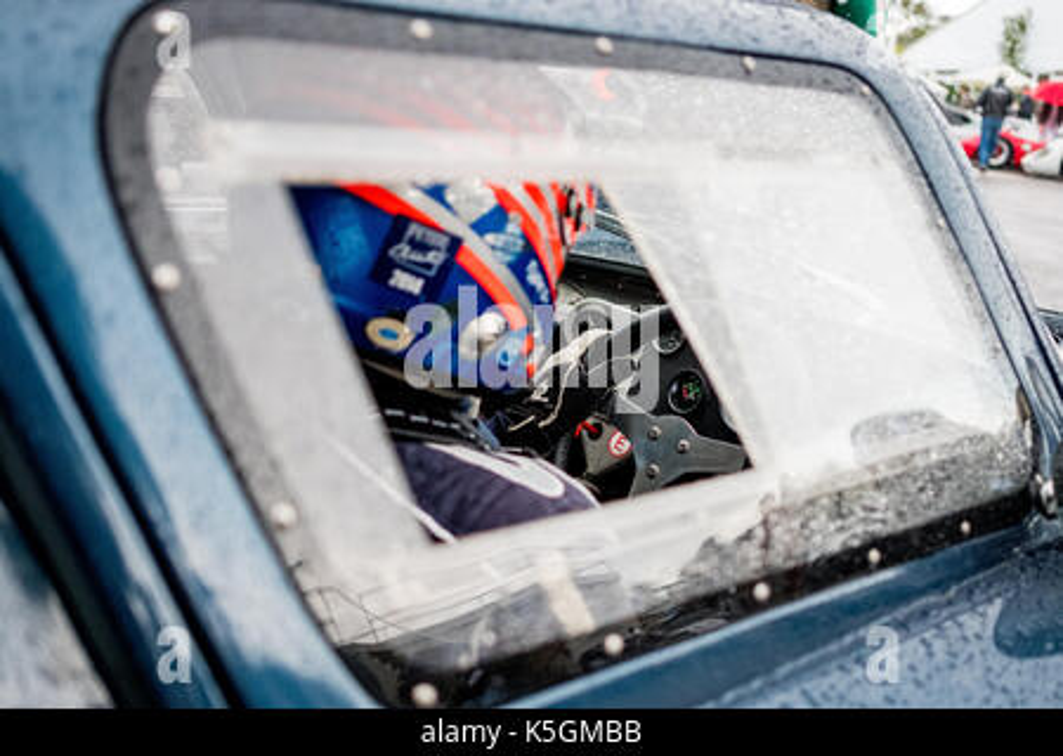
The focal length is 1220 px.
1. Quick one: depth of the driver's helmet?
a. 30.8 cm
b. 115.6 cm
c. 59.6 cm
b
2. Point x=331, y=587 or the steering wheel, which one's closer?
a. point x=331, y=587
b. the steering wheel
a
3. What's the distance from my viewpoint to point x=88, y=24?
a. 91.7 cm
b. 48.7 cm
a
4. Depth reading at point x=135, y=161?
a. 176.8 cm
b. 92.0 cm
b
5. Looking at this photo, what's the depth of point x=431, y=636?
a. 199.2 cm
b. 50.7 cm
c. 25.6 cm
d. 100.5 cm
d
6. What's the length of the vector from the steering wheel at x=660, y=431 to the driver's helmet at x=447, y=272?
a. 120.6 cm
b. 60.0 cm
b
